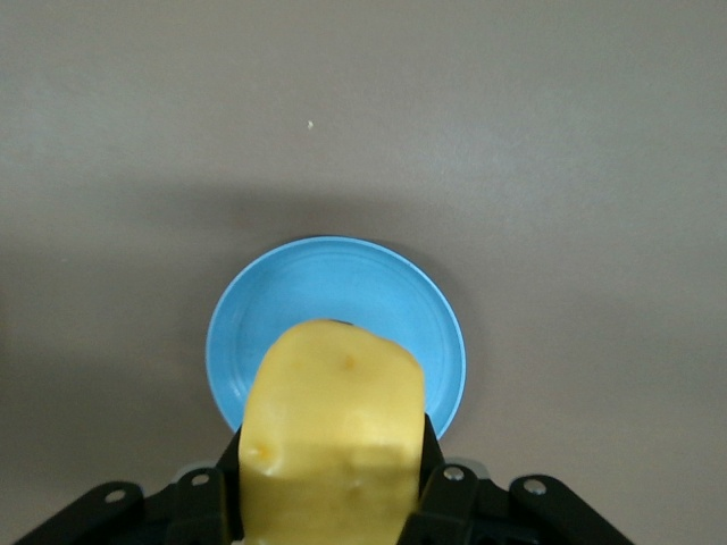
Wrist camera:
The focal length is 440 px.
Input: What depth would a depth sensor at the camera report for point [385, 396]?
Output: 4.9 in
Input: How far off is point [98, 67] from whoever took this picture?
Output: 12.7 in
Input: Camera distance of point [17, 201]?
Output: 13.8 in
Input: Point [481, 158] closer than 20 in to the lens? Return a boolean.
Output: true
